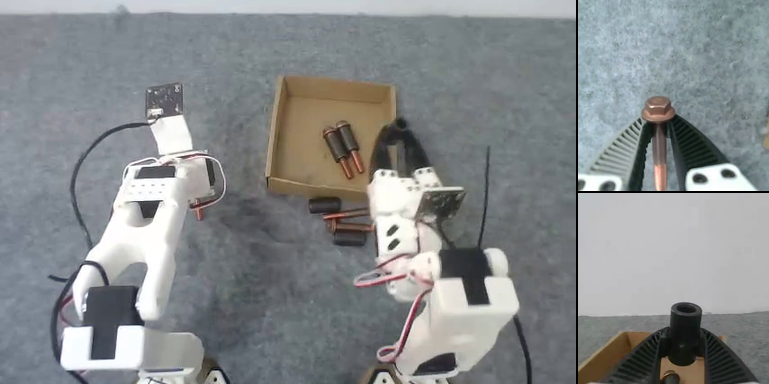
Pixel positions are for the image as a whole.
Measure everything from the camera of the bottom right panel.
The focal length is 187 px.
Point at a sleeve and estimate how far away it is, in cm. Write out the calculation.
Location: (686, 318)
Endpoints: (669, 332), (699, 335)
Span in pixels = √((699 - 669)² + (335 - 332)²) = 30 px
Actual span ≈ 1.8 cm
Distance = focal length · actual span / span in pixels = 187 · 1.8 / 30 = 11.2 cm
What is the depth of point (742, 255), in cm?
36.6
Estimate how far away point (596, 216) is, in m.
0.369
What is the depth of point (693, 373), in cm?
23.4
